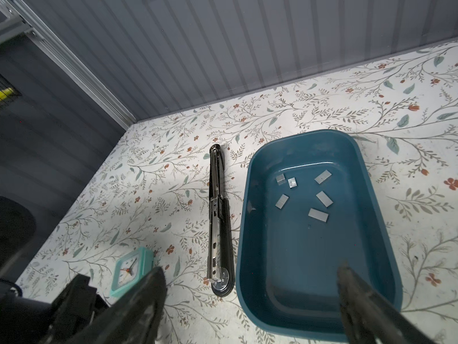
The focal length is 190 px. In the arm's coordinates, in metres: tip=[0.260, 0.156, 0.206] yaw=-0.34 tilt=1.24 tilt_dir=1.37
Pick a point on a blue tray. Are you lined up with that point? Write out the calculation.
Blue tray: at (246, 214)
Where the gripper would land if lowered straight down: (310, 323)
Gap right in the image ~ -0.058 m
Gap up in the image ~ 0.112 m
Image right, in the arm's axes = (cos(yaw), sin(yaw)) = (cos(-0.34), sin(-0.34)) = (0.943, -0.333)
Image up, in the arm's axes = (-sin(yaw), cos(yaw)) = (0.333, 0.943)
Move = gap right * image right + gap up * image up = -0.058 * (0.943, -0.333) + 0.112 * (0.333, 0.943) = (-0.017, 0.125) m
New position = tip + move = (0.260, 0.156) + (-0.017, 0.125) = (0.243, 0.281) m
Length of the move = sqrt((-0.017)**2 + 0.125**2) = 0.126 m
Lined up (within 0.02 m)? 0.126 >= 0.02, so no
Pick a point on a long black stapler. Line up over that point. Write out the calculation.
Long black stapler: at (218, 220)
Where the gripper would land if lowered straight down: (310, 323)
Gap right in the image ~ -0.123 m
Gap up in the image ~ 0.132 m
Image right, in the arm's axes = (cos(yaw), sin(yaw)) = (cos(-0.34), sin(-0.34)) = (0.943, -0.333)
Image up, in the arm's axes = (-sin(yaw), cos(yaw)) = (0.333, 0.943)
Move = gap right * image right + gap up * image up = -0.123 * (0.943, -0.333) + 0.132 * (0.333, 0.943) = (-0.072, 0.165) m
New position = tip + move = (0.260, 0.156) + (-0.072, 0.165) = (0.188, 0.321) m
Length of the move = sqrt((-0.072)**2 + 0.165**2) = 0.180 m
Lined up before the move (within 0.02 m)? 0.180 >= 0.02, so no
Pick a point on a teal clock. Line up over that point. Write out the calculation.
Teal clock: at (130, 272)
Where the gripper would land if lowered straight down: (310, 323)
Gap right in the image ~ -0.291 m
Gap up in the image ~ 0.076 m
Image right, in the arm's axes = (cos(yaw), sin(yaw)) = (cos(-0.34), sin(-0.34)) = (0.943, -0.333)
Image up, in the arm's axes = (-sin(yaw), cos(yaw)) = (0.333, 0.943)
Move = gap right * image right + gap up * image up = -0.291 * (0.943, -0.333) + 0.076 * (0.333, 0.943) = (-0.249, 0.169) m
New position = tip + move = (0.260, 0.156) + (-0.249, 0.169) = (0.011, 0.325) m
Length of the move = sqrt((-0.249)**2 + 0.169**2) = 0.301 m
Lined up before the move (within 0.02 m)? 0.301 >= 0.02, so no
